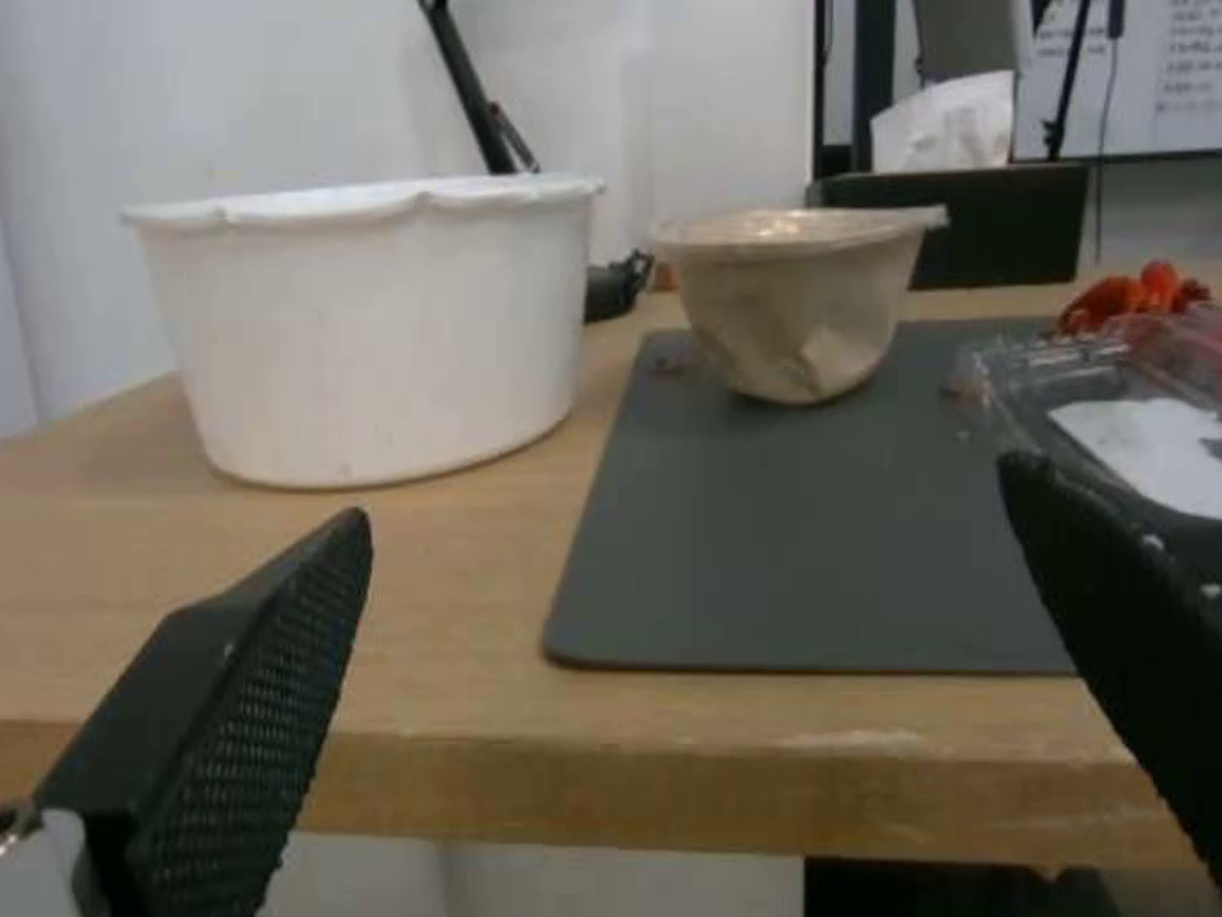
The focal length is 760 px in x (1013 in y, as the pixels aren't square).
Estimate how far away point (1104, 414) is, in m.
0.323
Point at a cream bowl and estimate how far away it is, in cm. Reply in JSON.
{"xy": [798, 293], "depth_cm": 33.9}
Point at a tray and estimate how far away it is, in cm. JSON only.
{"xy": [1194, 418], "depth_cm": 30.6}
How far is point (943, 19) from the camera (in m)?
1.414
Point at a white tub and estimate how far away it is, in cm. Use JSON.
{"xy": [367, 323], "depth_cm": 30.1}
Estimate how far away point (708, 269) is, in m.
0.343
